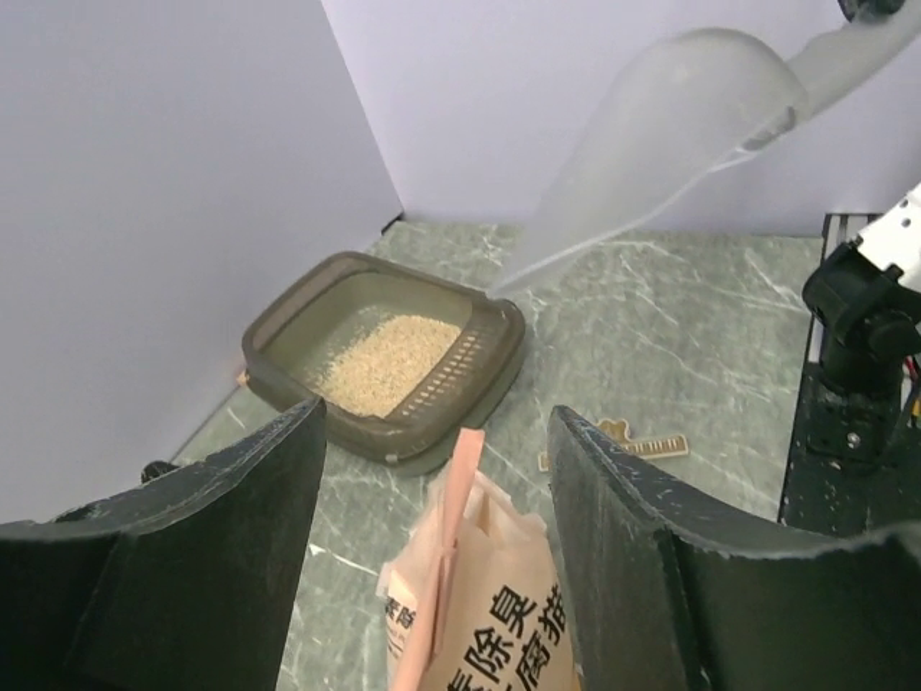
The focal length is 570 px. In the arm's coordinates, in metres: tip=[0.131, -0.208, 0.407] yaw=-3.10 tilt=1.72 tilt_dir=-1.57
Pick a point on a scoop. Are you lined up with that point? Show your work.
Scoop: at (705, 100)
Where the gripper would land, going straight down: below the image
Offset right in the image ≈ 0.085 m
Offset up in the image ≈ 0.056 m
Image right, in the arm's axes = (cos(yaw), sin(yaw)) = (cos(-3.10), sin(-3.10)) = (-0.999, -0.042)
Image up, in the arm's axes = (-sin(yaw), cos(yaw)) = (0.042, -0.999)
Move = offset right × image right + offset up × image up = 0.085 × (-0.999, -0.042) + 0.056 × (0.042, -0.999) = (-0.083, -0.060) m
Target = tip + move = (0.131, -0.208) + (-0.083, -0.060) = (0.048, -0.268) m
Length of the move = √((-0.083)² + (-0.060)²) = 0.102 m
Lined up (within 0.02 m)? 0.102 ≥ 0.02, so no
